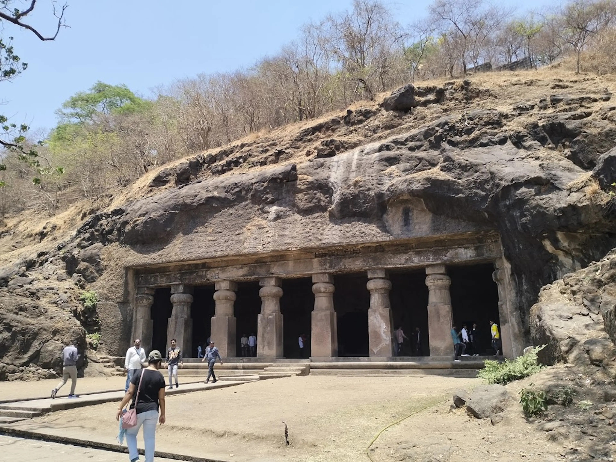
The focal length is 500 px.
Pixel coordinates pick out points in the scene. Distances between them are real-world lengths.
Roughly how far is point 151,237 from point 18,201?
1859cm

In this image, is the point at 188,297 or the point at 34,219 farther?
the point at 34,219

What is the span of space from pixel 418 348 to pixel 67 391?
37.1ft

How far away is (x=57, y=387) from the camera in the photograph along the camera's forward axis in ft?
32.1

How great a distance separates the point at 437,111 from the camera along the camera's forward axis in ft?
52.7

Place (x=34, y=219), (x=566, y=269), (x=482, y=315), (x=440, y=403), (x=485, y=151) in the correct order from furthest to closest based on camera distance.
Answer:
(x=34, y=219) > (x=482, y=315) > (x=485, y=151) > (x=566, y=269) > (x=440, y=403)

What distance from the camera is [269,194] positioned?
1591 centimetres

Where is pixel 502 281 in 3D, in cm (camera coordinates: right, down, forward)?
(517, 134, 1331)

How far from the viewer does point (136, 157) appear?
2817 cm

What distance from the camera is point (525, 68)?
23531 millimetres

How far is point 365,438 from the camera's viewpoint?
6039 millimetres

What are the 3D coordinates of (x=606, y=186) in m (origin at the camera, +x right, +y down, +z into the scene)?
(5.84, -0.88, 9.80)

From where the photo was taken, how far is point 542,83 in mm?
15516

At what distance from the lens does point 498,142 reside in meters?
13.3

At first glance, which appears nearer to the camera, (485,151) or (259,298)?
(485,151)

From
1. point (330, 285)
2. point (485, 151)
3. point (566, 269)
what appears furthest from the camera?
point (330, 285)

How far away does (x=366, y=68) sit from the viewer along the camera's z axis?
2409 centimetres

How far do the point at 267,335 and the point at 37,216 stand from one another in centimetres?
1956

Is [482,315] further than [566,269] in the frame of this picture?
Yes

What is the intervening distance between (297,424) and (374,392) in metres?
3.05

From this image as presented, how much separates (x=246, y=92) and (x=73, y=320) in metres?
15.5

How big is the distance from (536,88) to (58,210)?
2510 centimetres

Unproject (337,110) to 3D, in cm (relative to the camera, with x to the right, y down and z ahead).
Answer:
(128, -524, 2186)
